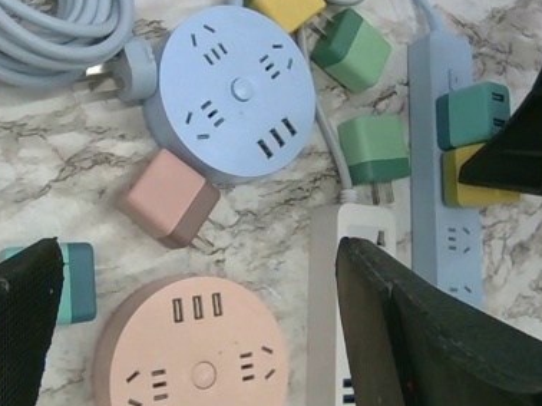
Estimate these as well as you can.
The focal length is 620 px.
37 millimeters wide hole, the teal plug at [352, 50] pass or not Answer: No
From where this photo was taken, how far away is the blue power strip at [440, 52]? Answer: 468 millimeters
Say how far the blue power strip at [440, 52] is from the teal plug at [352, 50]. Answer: 85 millimeters
